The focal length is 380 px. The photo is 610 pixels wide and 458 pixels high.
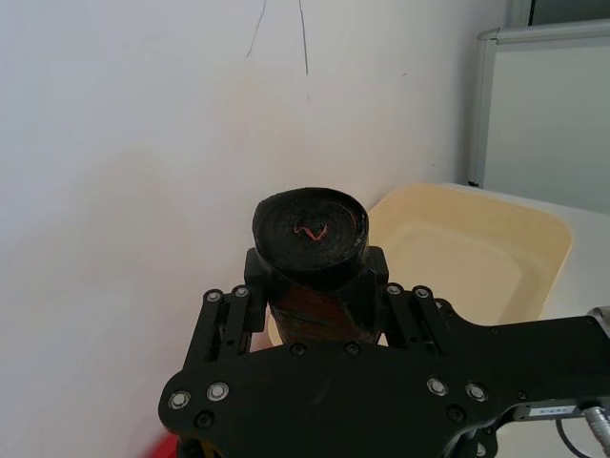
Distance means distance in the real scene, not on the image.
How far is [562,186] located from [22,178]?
3.021 ft

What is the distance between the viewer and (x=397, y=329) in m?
0.147

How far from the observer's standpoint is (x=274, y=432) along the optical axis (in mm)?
95

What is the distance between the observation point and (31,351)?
0.256 meters

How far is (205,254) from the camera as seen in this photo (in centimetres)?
36.7

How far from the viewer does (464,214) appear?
584 mm

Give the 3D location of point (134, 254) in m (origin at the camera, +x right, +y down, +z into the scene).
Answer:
(-0.138, 0.019, 0.304)

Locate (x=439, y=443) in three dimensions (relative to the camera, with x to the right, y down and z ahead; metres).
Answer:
(0.033, 0.052, 0.091)

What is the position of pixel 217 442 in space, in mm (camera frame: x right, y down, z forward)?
(-22, 53, 93)

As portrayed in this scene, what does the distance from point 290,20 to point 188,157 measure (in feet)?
0.570

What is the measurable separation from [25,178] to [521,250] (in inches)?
22.95

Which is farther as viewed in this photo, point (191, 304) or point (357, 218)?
point (191, 304)

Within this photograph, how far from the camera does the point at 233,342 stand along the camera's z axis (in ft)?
0.457

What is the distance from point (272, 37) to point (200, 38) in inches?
3.31

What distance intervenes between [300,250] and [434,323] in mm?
59

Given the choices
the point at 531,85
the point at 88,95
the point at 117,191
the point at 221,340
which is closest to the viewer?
the point at 221,340

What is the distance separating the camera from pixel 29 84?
0.720ft

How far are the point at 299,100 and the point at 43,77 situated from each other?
24.7 centimetres

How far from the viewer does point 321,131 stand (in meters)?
0.454

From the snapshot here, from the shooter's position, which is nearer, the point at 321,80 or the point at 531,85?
the point at 321,80

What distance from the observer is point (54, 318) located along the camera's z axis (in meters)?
0.263

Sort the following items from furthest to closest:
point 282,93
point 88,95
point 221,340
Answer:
point 282,93, point 88,95, point 221,340

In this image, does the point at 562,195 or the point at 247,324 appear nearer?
the point at 247,324
